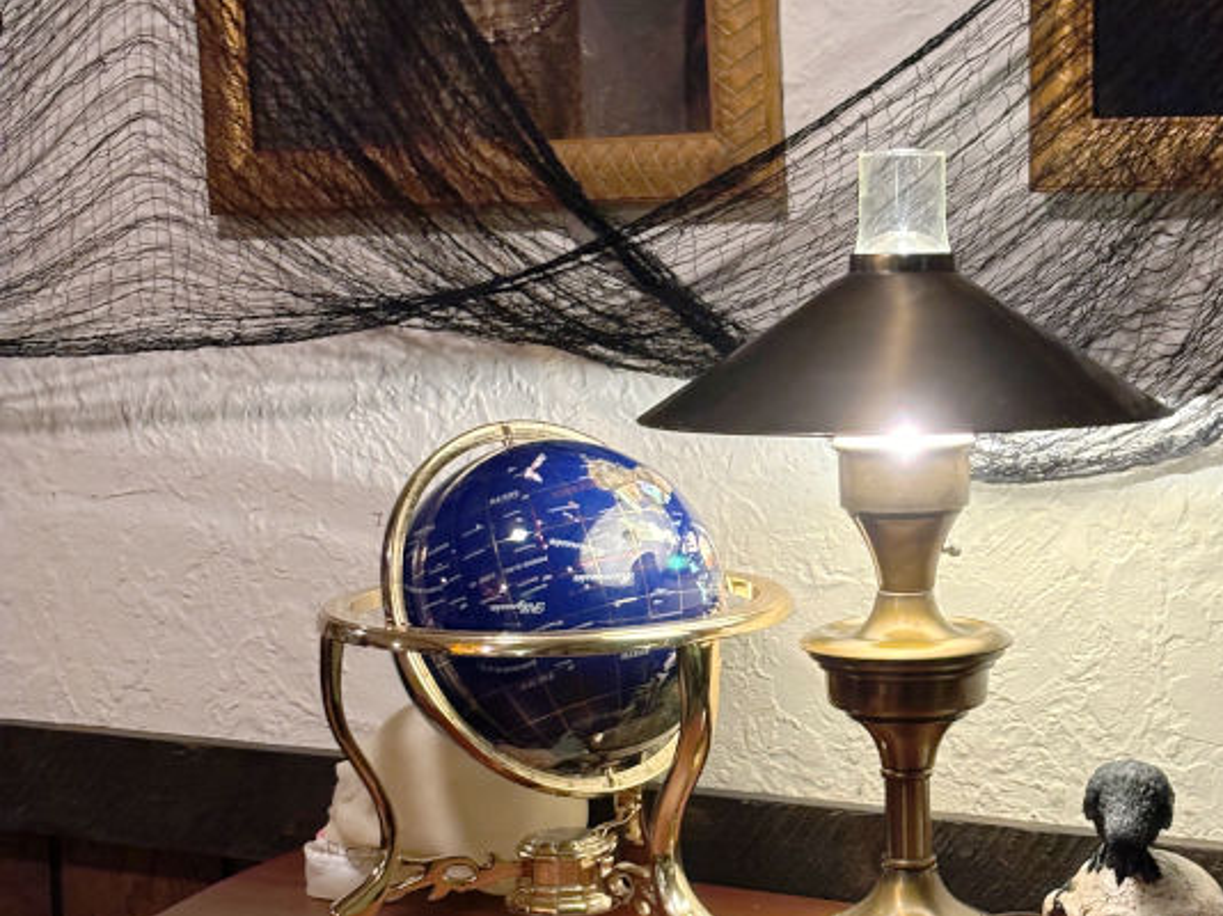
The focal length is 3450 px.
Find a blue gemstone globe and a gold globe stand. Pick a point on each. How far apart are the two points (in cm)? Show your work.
Blue gemstone globe: at (553, 580), depth ≈ 207.2 cm
Gold globe stand: at (624, 779), depth ≈ 214.0 cm
Difference in the image plane ≈ 13.1 cm
Depth difference = 214.0 − 207.2 = 6.8 cm
Straight-line distance = √(difference in the image plane² + depth difference²) = √(13.1² + 6.8²) = 14.8 cm
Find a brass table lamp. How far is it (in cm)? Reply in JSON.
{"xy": [901, 500], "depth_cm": 201.5}
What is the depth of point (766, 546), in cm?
233.0
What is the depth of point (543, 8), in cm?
234.2
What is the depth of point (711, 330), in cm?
225.4
